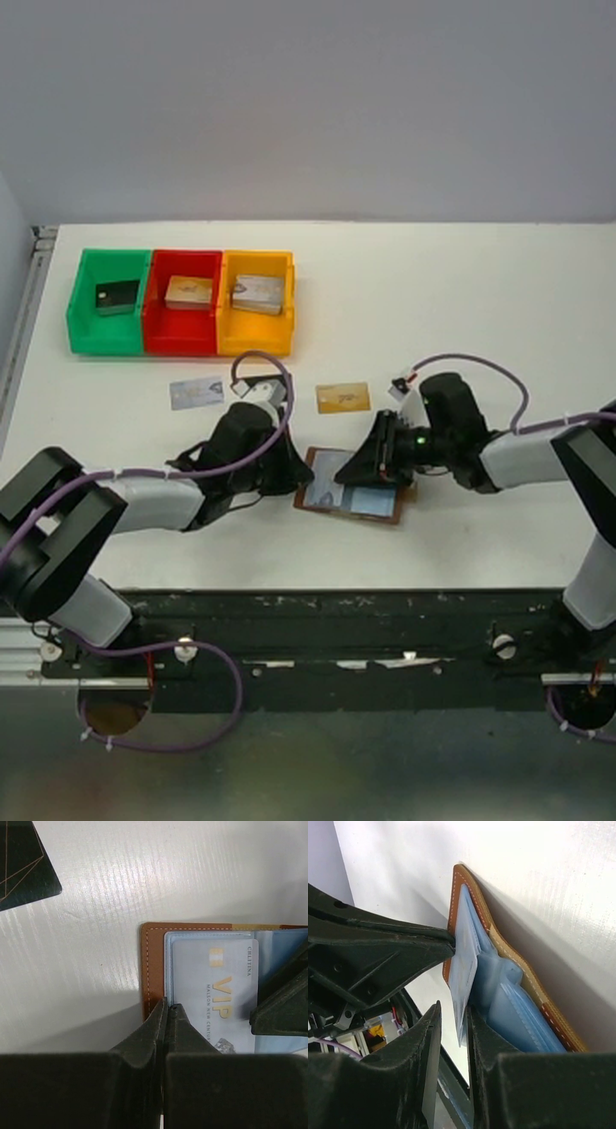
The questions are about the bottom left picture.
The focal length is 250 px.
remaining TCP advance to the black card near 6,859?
About 2.3 centimeters.
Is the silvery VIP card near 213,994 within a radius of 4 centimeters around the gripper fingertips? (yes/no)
Yes.
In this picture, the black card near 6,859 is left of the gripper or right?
Left.
